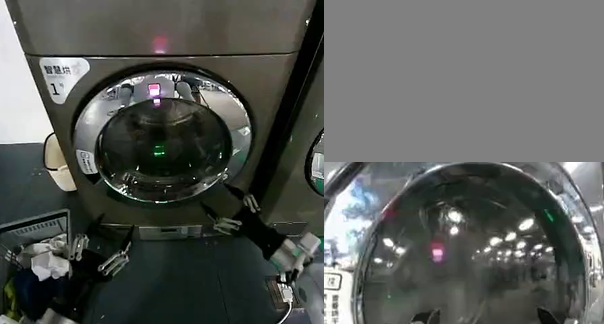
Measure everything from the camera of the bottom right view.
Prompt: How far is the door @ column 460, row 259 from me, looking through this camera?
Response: Estimated at 526 millimetres.

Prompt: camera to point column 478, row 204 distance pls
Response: That's 542 millimetres.

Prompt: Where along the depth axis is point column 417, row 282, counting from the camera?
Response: Maybe 496 millimetres.

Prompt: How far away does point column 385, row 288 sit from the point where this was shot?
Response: I'd say 474 millimetres.

